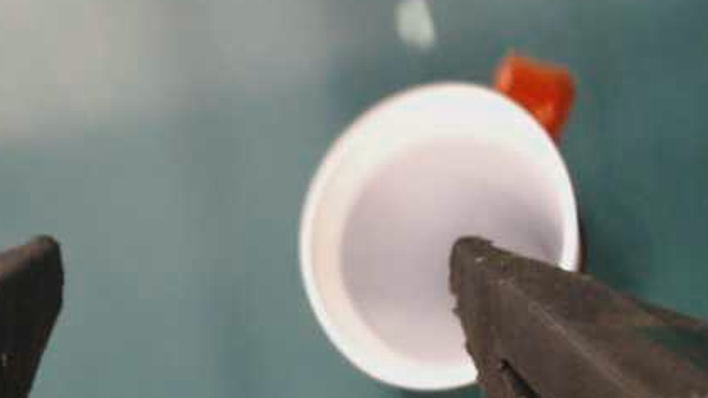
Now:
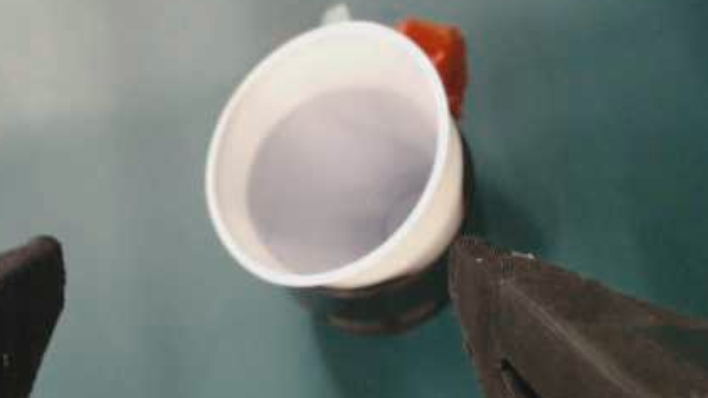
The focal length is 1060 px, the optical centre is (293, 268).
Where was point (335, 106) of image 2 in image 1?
[432, 156]
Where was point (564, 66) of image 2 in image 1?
[660, 79]
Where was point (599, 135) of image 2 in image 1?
[696, 160]
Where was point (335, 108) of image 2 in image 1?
[432, 157]
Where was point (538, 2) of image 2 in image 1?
[635, 3]
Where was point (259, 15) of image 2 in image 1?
[328, 5]
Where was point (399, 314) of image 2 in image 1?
hidden
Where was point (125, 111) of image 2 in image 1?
[183, 111]
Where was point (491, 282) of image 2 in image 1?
on the gripper
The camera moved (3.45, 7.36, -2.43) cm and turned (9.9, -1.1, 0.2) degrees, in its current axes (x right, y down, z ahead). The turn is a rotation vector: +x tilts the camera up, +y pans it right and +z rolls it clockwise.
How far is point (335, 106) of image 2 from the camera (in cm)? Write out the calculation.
Match in image 1: (432, 156)
Lens distortion: small
Without the rotation = (432, 156) rotated by (-9.9, 1.1, -0.2) degrees = (452, 339)
Disparity in y = 339 - 106 = 233 px
Pixels from centre = 339 - 268 = 71 px
Depth = (focal length × move down - pixels from centre × move ahead) / disparity = (1060 × 7.36 - 71 × (-2.43)) / 233 = (7801.6 - (-172.53)) / 233 = 7974.13 / 233 = 34.2 cm
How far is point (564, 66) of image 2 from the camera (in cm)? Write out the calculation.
Match in image 1: (660, 79)
Lens distortion: small
Without the rotation = (660, 79) rotated by (-9.9, 1.1, -0.2) degrees = (677, 262)
Disparity in y = 262 - 66 = 196 px
Pixels from centre = 262 - 268 = -6 px
Depth = (focal length × move down - pixels from centre × move ahead) / disparity = (1060 × 7.36 - (-6) × (-2.43)) / 196 = (7801.6 - 14.58) / 196 = 7787.02 / 196 = 39.7 cm
